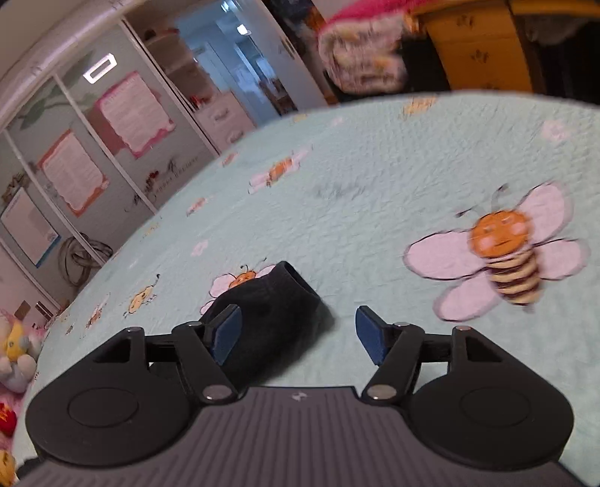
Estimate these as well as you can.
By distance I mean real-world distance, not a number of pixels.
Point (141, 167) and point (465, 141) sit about 2.14 m from each other.
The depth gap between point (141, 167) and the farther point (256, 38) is 0.28 m.
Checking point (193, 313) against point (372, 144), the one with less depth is point (193, 313).
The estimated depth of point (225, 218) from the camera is 0.57 m.
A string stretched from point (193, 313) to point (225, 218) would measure 0.26 m.
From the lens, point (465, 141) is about 0.31 m away.
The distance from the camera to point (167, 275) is 0.53 m.
